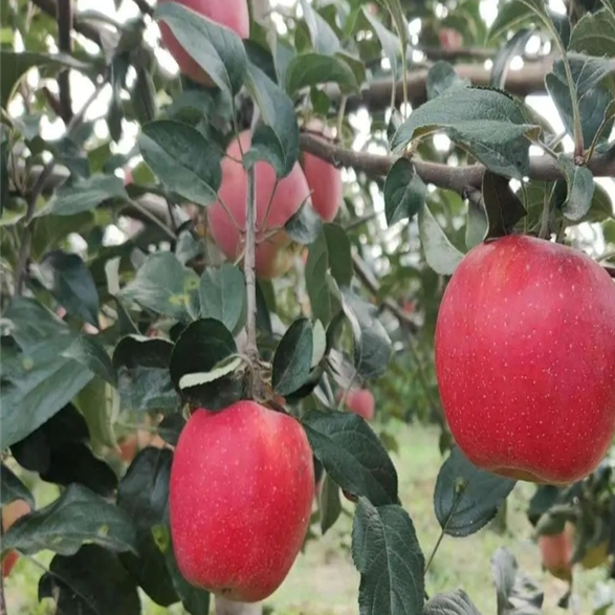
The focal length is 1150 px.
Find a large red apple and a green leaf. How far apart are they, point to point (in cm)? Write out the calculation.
Large red apple: at (531, 358), depth: about 43.1 cm
Green leaf: at (388, 585), depth: about 45.3 cm
Offset in the image plane: about 10.4 cm
Depth offset = 45.3 - 43.1 = 2.2 cm
Total distance = sqrt(offset in the image plane^2 + depth offset^2) = sqrt(10.4^2 + 2.2^2) = 10.6 cm
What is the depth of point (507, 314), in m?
0.433
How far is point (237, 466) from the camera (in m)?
0.483
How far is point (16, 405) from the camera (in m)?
0.525
